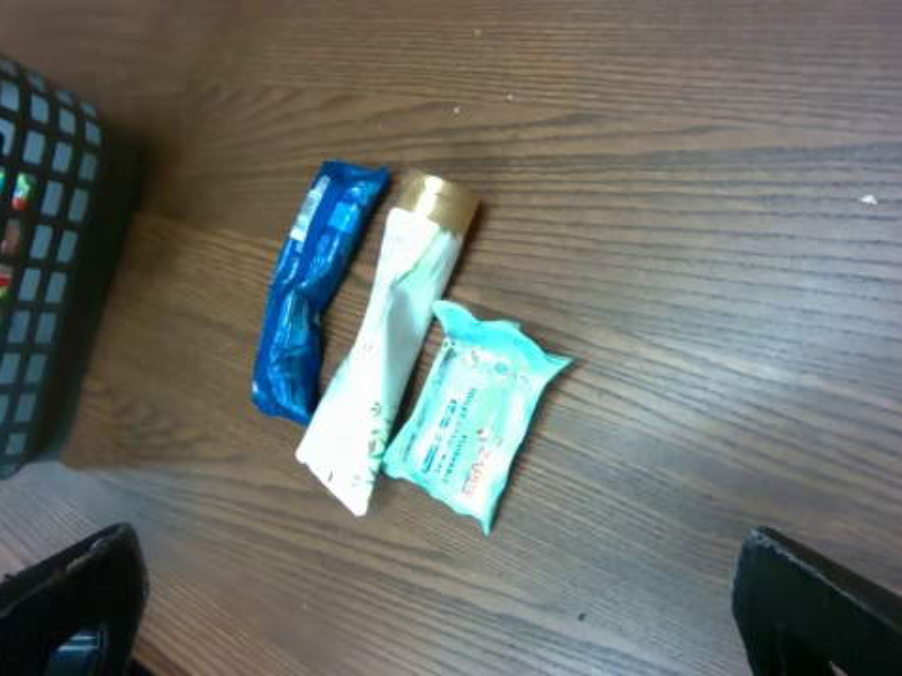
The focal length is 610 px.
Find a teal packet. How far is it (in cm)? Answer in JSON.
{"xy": [451, 451], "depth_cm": 35.1}
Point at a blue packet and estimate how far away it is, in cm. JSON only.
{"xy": [348, 186], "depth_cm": 41.4}
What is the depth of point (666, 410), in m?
0.33
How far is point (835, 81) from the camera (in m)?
0.30
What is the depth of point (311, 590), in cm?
43.2
